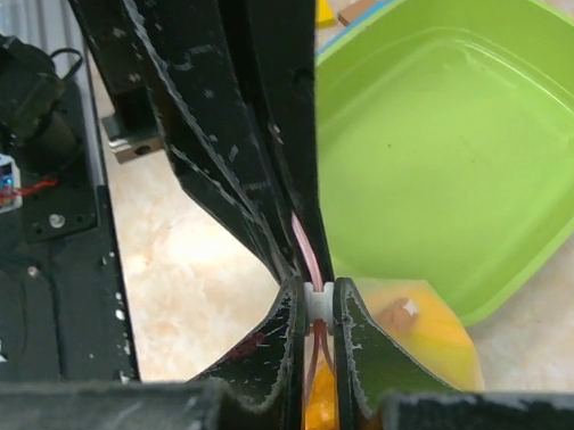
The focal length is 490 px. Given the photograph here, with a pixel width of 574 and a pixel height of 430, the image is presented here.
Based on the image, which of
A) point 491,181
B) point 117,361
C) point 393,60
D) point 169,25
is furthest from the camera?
point 393,60

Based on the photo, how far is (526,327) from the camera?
17.01 inches

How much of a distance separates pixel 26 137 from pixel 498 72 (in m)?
0.493

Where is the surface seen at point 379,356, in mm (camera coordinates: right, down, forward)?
(17, 26, 88)

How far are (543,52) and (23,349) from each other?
60.0 centimetres

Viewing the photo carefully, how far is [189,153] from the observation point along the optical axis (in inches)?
7.09

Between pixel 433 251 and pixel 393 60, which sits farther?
pixel 393 60

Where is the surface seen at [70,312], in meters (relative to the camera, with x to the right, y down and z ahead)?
(-0.202, 0.092, 0.483)

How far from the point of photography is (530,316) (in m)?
0.436

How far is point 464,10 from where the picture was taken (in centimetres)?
54.1

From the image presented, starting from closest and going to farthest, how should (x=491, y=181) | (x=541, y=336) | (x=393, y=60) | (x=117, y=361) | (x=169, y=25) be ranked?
(x=169, y=25) < (x=541, y=336) < (x=117, y=361) < (x=491, y=181) < (x=393, y=60)

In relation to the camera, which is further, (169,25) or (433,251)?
(433,251)

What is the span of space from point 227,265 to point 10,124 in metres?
0.222

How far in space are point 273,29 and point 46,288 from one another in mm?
439

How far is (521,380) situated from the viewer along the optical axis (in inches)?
16.29

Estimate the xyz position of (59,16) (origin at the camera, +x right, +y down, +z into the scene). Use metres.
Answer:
(-0.285, -0.251, 0.652)

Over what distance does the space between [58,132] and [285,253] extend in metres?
0.433

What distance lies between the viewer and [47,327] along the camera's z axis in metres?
0.475

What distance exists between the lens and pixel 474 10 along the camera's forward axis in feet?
1.755

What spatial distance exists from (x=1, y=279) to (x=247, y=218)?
41.4cm

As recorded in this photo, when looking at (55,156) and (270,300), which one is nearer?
(270,300)

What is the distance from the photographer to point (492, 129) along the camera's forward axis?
20.43 inches

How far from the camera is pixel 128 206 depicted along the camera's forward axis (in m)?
0.530
